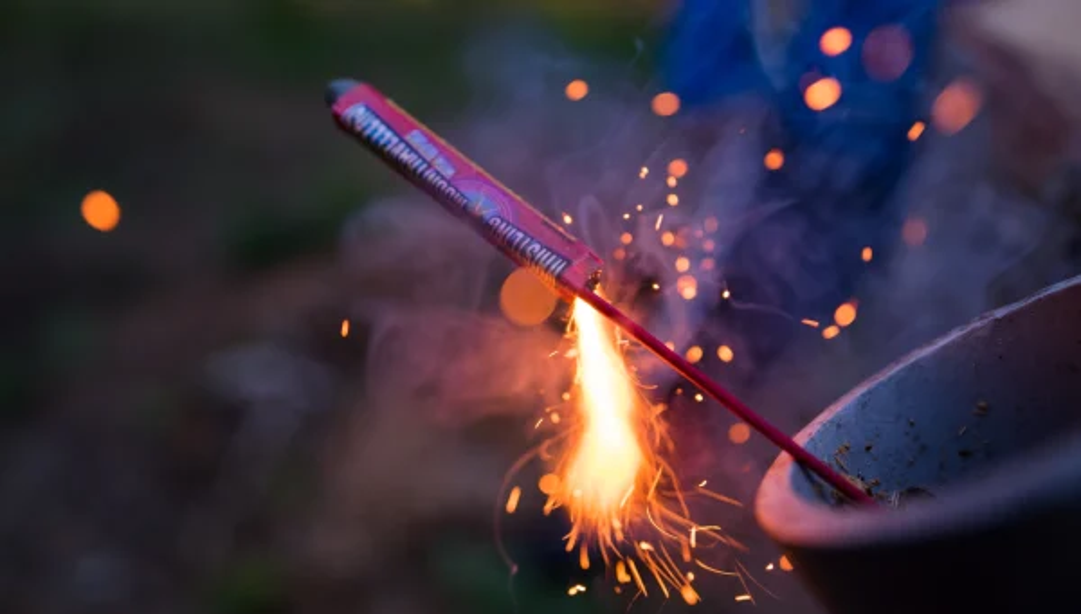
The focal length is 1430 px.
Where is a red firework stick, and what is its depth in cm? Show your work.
Location: (526, 236)
Endpoints: (332, 85), (867, 501)
Apparent span = sqrt((867 - 332)**2 + (501 - 85)**2) = 678 px
Actual span ~ 20.0 cm
Distance from the camera = focal length * actual span / apparent span = 1430 * 20.0 / 678 = 42.2 cm
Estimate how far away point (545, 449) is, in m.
0.544
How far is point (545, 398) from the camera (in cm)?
54.3
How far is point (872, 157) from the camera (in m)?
0.532
